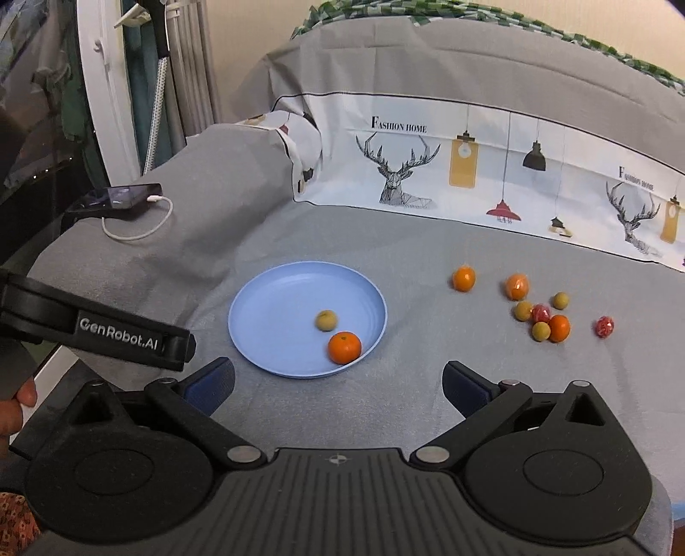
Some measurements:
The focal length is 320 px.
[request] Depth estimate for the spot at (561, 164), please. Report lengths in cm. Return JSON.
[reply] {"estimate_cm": 56}
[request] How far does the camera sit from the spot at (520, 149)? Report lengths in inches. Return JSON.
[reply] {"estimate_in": 23}
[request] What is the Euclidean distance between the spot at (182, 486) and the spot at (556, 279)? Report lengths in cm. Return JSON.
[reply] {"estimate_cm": 59}
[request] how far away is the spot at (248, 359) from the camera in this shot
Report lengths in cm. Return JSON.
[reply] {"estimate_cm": 34}
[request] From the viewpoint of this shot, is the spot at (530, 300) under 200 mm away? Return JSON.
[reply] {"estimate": false}
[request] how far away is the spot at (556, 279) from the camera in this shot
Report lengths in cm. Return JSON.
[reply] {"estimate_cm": 46}
